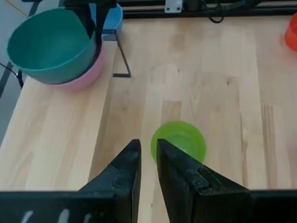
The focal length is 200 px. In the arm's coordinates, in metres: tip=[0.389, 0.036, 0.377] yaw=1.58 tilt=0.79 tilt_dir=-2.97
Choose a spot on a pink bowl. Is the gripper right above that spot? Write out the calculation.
Pink bowl: at (85, 77)
Spot straight below the gripper: (165, 191)
Gap right in the image: about -0.125 m
Gap up in the image: about 0.178 m
Image right, in the arm's axes = (cos(yaw), sin(yaw)) = (cos(1.58), sin(1.58)) = (-0.009, 1.000)
Image up, in the arm's axes = (-sin(yaw), cos(yaw)) = (-1.000, -0.009)
Move = gap right * image right + gap up * image up = -0.125 * (-0.009, 1.000) + 0.178 * (-1.000, -0.009) = (-0.177, -0.127) m
New position = tip + move = (0.389, 0.036) + (-0.177, -0.127) = (0.212, -0.091) m
Length of the move = sqrt((-0.177)^2 + (-0.127)^2) = 0.218 m
Lined up (within 0.02 m)? 0.218 >= 0.02, so no
